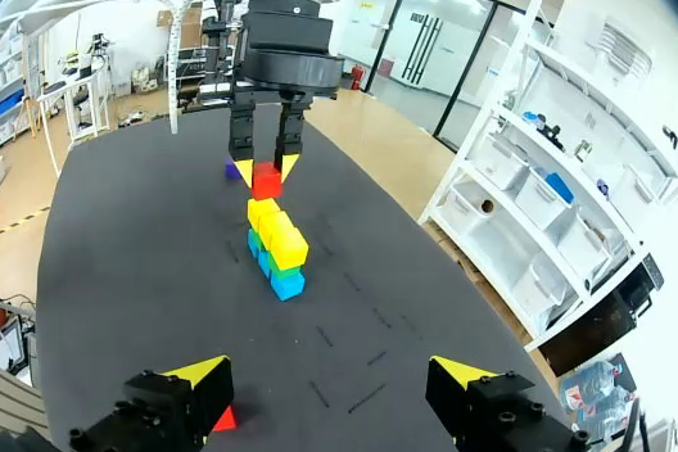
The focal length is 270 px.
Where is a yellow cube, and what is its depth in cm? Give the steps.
Location: (289, 248)
Endpoints: (272, 258), (306, 241)
Size in pixels = sqrt((306 - 272)**2 + (258 - 241)**2) = 38 px
Actual size ~ 4.1 cm
Depth = focal length * actual size / size in pixels = 270 * 4.1 / 38 = 29.1 cm
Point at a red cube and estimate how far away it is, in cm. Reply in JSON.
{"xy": [267, 185], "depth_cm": 27.5}
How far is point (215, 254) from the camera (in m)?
0.35
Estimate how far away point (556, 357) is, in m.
1.28
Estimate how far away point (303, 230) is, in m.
0.42
